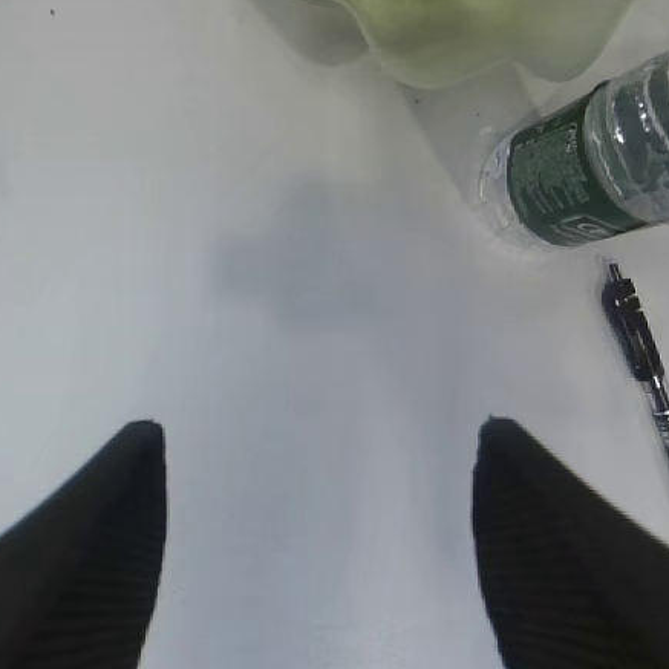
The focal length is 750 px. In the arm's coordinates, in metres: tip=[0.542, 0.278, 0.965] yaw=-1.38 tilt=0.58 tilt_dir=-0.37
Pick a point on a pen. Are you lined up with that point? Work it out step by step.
Pen: at (622, 305)
Where the gripper would land: (158, 409)
Gap right in the picture ≈ 0.221 m
Gap up in the picture ≈ 0.047 m
Picture right, in the arm's axes = (cos(yaw), sin(yaw)) = (cos(-1.38), sin(-1.38)) = (0.190, -0.982)
Picture up, in the arm's axes = (-sin(yaw), cos(yaw)) = (0.982, 0.190)
Move = gap right × picture right + gap up × picture up = 0.221 × (0.190, -0.982) + 0.047 × (0.982, 0.190) = (0.088, -0.208) m
New position = tip + move = (0.542, 0.278) + (0.088, -0.208) = (0.630, 0.070) m
Length of the move = √(0.088² + (-0.208)²) = 0.226 m
Lined up (within 0.02 m)? 0.226 ≥ 0.02, so no
